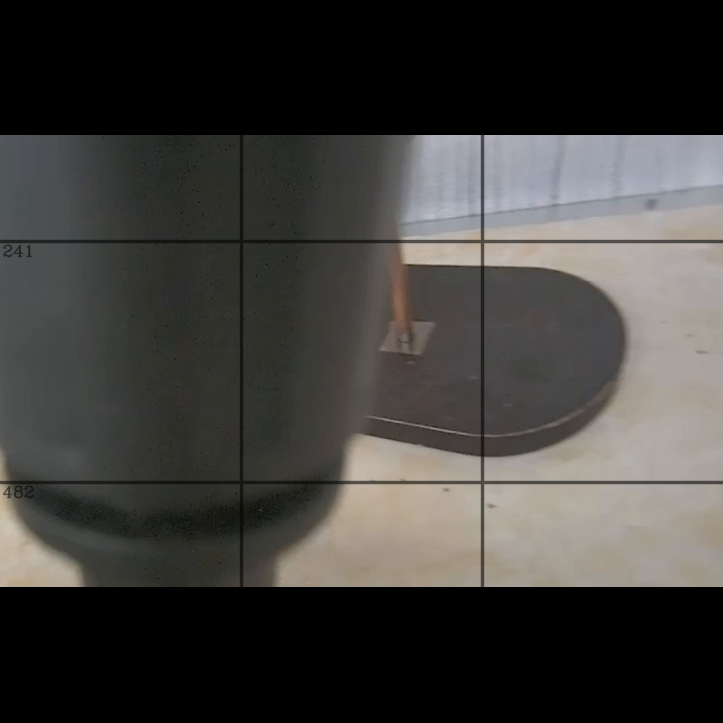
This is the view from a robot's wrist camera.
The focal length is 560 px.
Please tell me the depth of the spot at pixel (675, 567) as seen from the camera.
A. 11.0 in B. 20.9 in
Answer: A
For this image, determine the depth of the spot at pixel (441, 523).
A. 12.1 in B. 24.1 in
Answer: A
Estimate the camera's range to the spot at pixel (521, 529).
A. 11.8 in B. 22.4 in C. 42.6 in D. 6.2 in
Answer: A
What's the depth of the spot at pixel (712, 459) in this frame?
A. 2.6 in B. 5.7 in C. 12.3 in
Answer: C
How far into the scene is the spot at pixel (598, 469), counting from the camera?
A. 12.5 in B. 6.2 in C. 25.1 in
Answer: A
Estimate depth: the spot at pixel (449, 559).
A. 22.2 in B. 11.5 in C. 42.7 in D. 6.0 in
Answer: B
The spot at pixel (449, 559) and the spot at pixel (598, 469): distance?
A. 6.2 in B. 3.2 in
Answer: B
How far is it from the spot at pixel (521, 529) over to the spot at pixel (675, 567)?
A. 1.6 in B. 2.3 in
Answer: B
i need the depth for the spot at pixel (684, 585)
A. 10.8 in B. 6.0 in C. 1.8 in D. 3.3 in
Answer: A
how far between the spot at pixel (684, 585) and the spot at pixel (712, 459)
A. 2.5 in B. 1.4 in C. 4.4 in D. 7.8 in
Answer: A
